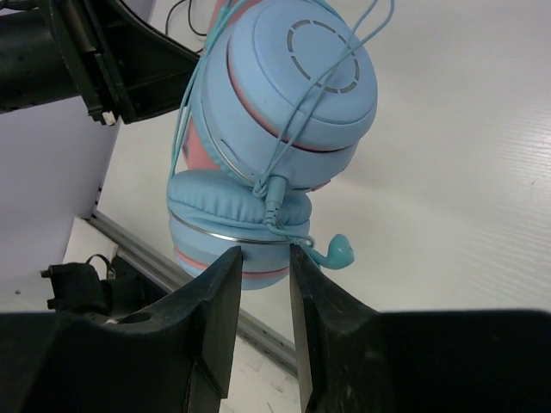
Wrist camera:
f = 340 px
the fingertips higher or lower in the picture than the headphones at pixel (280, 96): Lower.
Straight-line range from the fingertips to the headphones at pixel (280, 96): 6.6 centimetres.
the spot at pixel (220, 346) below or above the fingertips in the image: Below.
